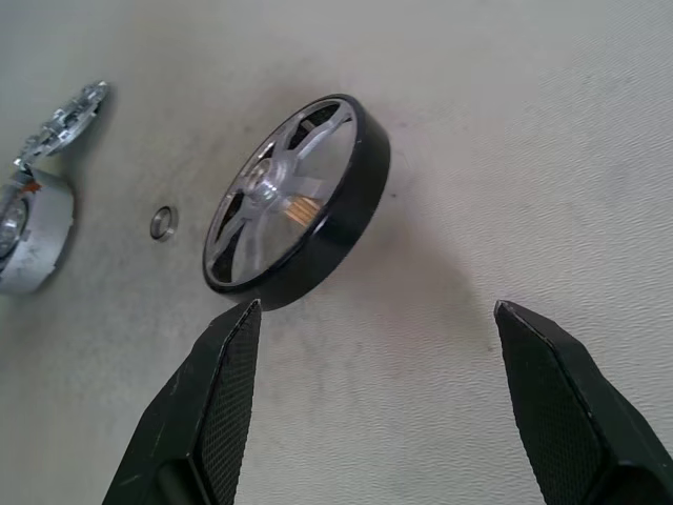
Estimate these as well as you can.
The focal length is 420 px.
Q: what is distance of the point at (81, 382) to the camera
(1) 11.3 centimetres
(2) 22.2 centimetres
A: (2)
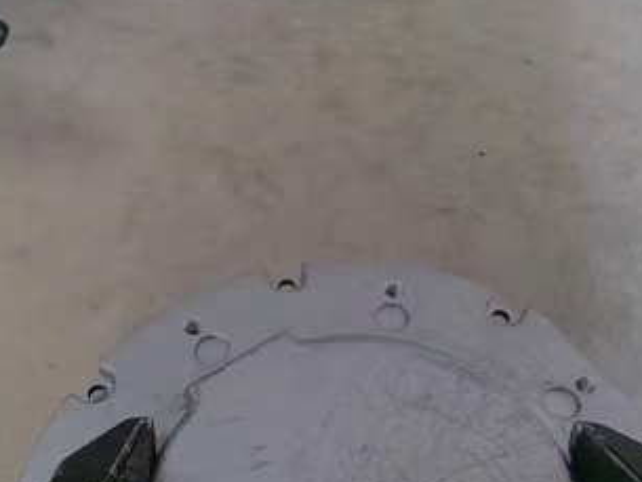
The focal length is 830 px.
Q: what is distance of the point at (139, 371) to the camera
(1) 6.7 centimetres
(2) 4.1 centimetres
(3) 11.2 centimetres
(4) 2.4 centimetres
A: (3)
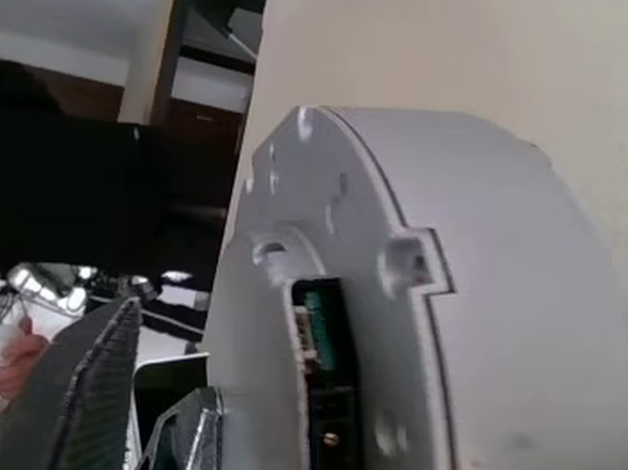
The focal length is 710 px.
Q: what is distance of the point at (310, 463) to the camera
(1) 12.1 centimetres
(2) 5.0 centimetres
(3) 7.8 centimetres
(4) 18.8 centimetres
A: (3)
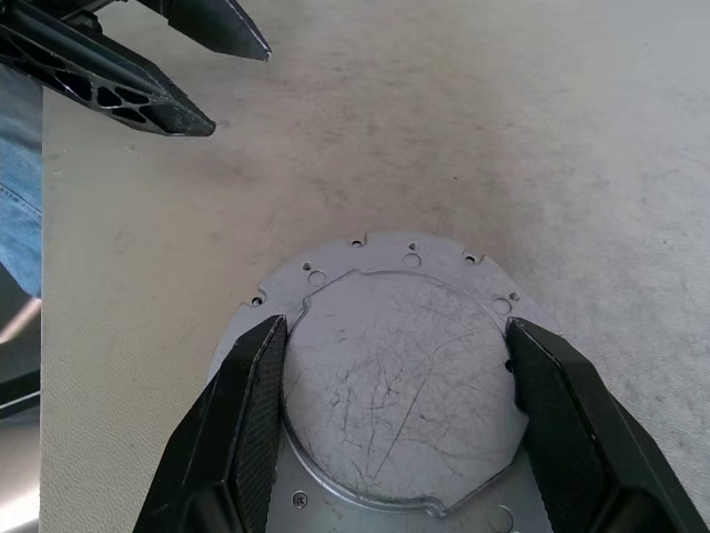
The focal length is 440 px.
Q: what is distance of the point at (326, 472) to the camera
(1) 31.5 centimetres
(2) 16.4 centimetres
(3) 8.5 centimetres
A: (3)
